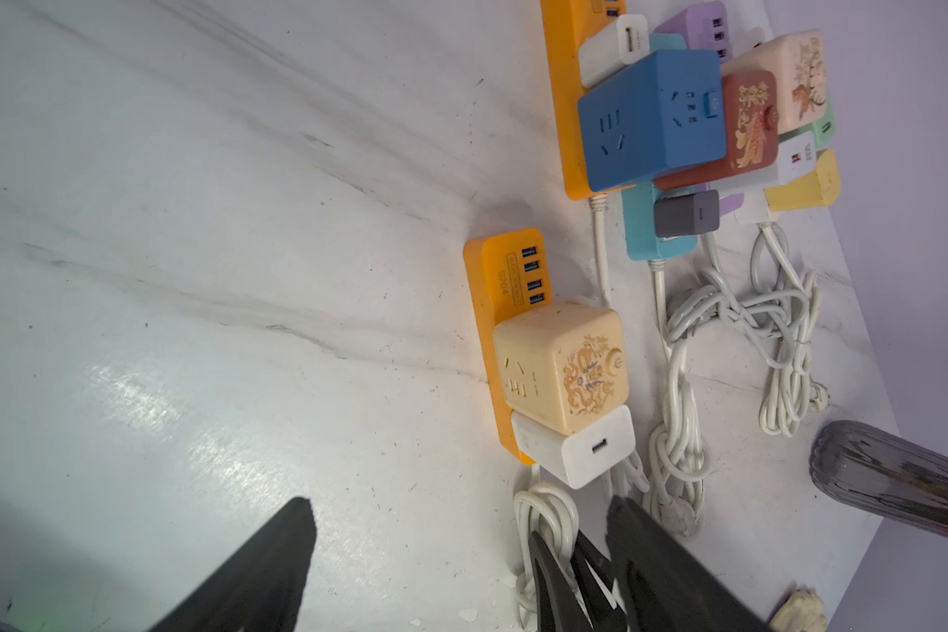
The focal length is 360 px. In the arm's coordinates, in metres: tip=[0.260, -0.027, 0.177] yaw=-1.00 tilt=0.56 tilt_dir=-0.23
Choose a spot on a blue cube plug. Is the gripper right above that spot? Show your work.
Blue cube plug: at (653, 129)
Going straight down, the gripper lands at: (369, 374)
Offset right in the image ~ 0.146 m
Offset up in the image ~ 0.139 m
Image right, in the arm's axes = (cos(yaw), sin(yaw)) = (cos(-1.00), sin(-1.00)) = (0.540, -0.841)
Image up, in the arm's axes = (-sin(yaw), cos(yaw)) = (0.841, 0.540)
Move = offset right * image right + offset up * image up = 0.146 * (0.540, -0.841) + 0.139 * (0.841, 0.540) = (0.196, -0.048) m
Goal = tip + move = (0.260, -0.027) + (0.196, -0.048) = (0.456, -0.075) m
Distance to move = sqrt(0.196**2 + (-0.048)**2) = 0.202 m
Lined up (within 0.02 m)? 0.202 >= 0.02, so no
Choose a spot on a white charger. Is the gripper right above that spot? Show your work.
White charger: at (618, 45)
Going straight down, the gripper lands at: (369, 374)
Offset right in the image ~ 0.139 m
Offset up in the image ~ 0.190 m
Image right, in the arm's axes = (cos(yaw), sin(yaw)) = (cos(-1.00), sin(-1.00)) = (0.540, -0.841)
Image up, in the arm's axes = (-sin(yaw), cos(yaw)) = (0.841, 0.540)
Move = offset right * image right + offset up * image up = 0.139 * (0.540, -0.841) + 0.190 * (0.841, 0.540) = (0.235, -0.014) m
Goal = tip + move = (0.260, -0.027) + (0.235, -0.014) = (0.495, -0.041) m
Distance to move = sqrt(0.235**2 + (-0.014)**2) = 0.235 m
Lined up (within 0.02 m)? 0.235 >= 0.02, so no
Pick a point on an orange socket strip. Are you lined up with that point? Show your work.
Orange socket strip: at (507, 264)
Going straight down, the gripper lands at: (369, 374)
Offset right in the image ~ 0.087 m
Offset up in the image ~ 0.069 m
Image right, in the arm's axes = (cos(yaw), sin(yaw)) = (cos(-1.00), sin(-1.00)) = (0.540, -0.841)
Image up, in the arm's axes = (-sin(yaw), cos(yaw)) = (0.841, 0.540)
Move = offset right * image right + offset up * image up = 0.087 * (0.540, -0.841) + 0.069 * (0.841, 0.540) = (0.105, -0.036) m
Goal = tip + move = (0.260, -0.027) + (0.105, -0.036) = (0.365, -0.063) m
Distance to move = sqrt(0.105**2 + (-0.036)**2) = 0.111 m
Lined up (within 0.02 m)? 0.111 >= 0.02, so no
